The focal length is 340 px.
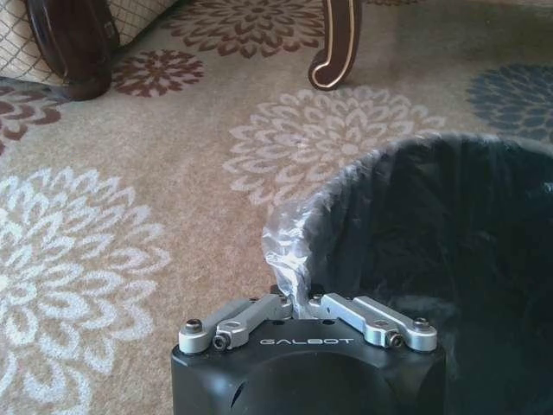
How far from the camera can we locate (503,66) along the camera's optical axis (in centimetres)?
82.9

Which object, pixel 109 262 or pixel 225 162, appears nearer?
pixel 109 262

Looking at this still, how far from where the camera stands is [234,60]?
0.86m

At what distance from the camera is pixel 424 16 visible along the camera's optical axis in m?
1.02

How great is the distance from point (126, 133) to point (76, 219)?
0.711ft

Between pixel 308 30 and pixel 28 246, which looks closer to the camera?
pixel 28 246

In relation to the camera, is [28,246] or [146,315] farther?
[28,246]

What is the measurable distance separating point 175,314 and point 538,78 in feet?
3.08

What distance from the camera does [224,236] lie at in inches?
20.14

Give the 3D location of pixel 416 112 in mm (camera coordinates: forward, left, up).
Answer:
(710, -290, 209)

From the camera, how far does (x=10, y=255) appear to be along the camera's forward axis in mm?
489

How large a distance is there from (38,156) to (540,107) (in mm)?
1014

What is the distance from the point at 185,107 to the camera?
0.73 metres

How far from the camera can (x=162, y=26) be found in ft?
3.20

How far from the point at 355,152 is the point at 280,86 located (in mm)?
265

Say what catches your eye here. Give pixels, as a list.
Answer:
- liner bag (289,252)

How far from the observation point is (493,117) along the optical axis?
69.9cm

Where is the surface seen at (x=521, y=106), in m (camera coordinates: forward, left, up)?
(0.721, -0.519, 0.226)
